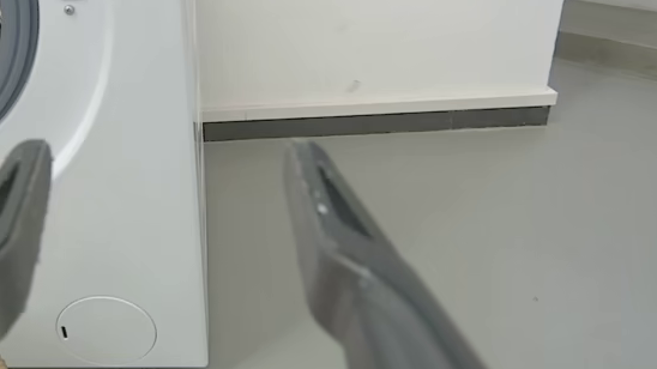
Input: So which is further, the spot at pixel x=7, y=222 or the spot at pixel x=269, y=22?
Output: The more distant is the spot at pixel x=269, y=22.
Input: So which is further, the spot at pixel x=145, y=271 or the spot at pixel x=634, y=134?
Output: The more distant is the spot at pixel x=634, y=134.
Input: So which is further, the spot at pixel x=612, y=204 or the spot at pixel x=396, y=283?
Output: The more distant is the spot at pixel x=612, y=204.
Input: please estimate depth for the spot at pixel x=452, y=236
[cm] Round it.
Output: Its depth is about 99 cm.
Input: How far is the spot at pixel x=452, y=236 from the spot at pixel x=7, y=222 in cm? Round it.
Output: The distance is about 93 cm.
